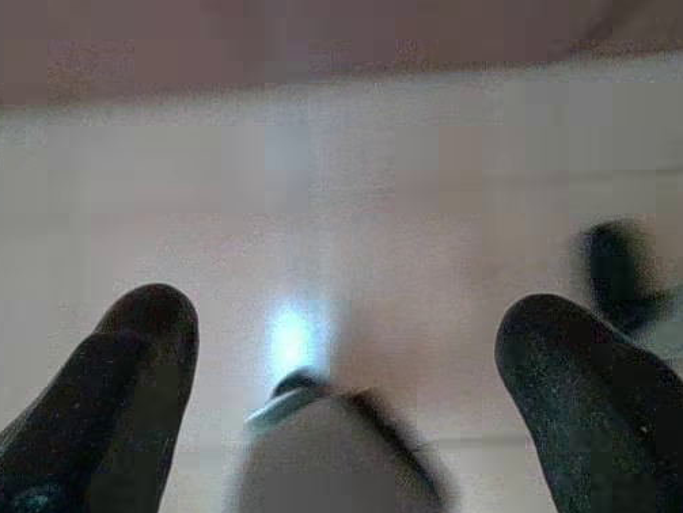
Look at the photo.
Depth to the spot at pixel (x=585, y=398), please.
Around 7.6 cm
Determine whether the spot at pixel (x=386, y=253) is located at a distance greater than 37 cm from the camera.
Yes
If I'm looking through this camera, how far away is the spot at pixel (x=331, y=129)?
Around 66.9 cm
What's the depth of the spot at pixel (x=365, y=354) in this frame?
Around 63.8 cm
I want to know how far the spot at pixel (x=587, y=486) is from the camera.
Around 7.7 cm
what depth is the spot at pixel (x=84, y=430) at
Around 6.0 cm
